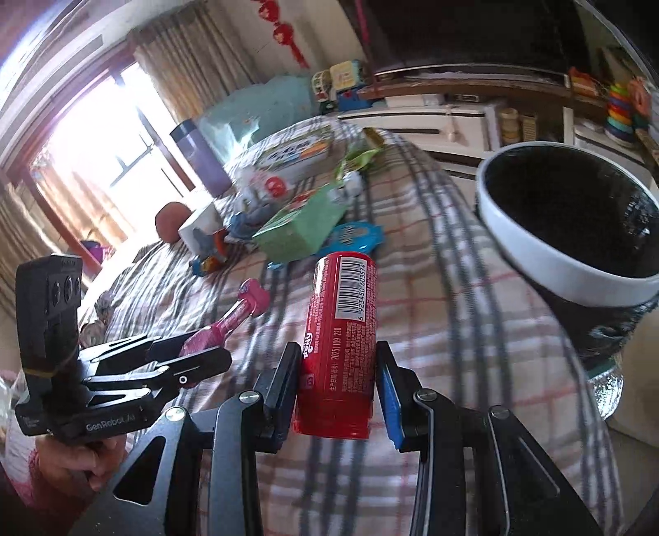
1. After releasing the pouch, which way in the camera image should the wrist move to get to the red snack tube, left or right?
right
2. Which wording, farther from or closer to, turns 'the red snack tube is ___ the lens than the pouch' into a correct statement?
closer to
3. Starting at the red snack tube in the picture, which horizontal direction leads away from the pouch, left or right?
right
